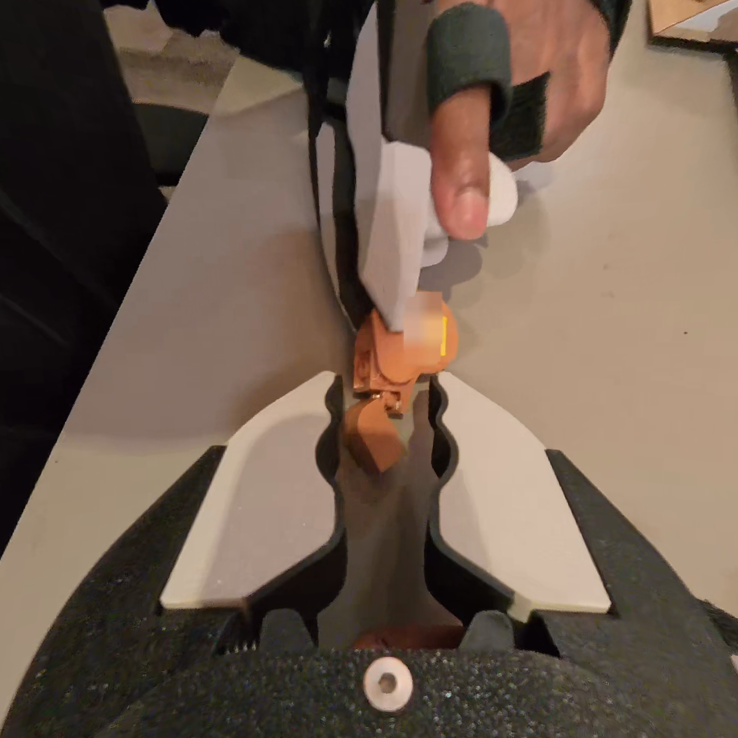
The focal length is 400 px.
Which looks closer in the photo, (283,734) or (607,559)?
(283,734)

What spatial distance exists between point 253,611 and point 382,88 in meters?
0.134

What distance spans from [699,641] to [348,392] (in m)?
0.136

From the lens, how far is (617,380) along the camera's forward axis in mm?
167

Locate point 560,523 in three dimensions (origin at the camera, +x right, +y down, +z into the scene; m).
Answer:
(0.036, 0.029, 0.072)

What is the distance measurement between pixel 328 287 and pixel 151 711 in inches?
6.77

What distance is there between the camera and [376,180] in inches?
5.07

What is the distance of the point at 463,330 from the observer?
0.183 metres

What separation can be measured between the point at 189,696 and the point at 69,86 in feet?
0.751

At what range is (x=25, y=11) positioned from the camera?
0.164 metres

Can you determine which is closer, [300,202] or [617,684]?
[617,684]

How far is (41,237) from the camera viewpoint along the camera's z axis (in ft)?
0.565

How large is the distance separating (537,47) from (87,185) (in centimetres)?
19.0

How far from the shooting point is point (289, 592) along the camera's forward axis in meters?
0.064

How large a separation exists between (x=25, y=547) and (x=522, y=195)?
26.9 cm

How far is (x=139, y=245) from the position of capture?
22.5cm

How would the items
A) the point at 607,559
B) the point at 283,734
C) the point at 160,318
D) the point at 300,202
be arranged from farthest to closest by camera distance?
the point at 300,202, the point at 160,318, the point at 607,559, the point at 283,734

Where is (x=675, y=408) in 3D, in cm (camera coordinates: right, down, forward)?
(12.7, 1.7, 16.0)

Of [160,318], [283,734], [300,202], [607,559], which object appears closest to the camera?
[283,734]

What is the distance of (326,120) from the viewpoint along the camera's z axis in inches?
6.82

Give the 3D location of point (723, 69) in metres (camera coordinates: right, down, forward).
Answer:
(0.213, -0.177, 0.249)

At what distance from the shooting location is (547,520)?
0.073 m

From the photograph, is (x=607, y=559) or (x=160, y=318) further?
(x=160, y=318)
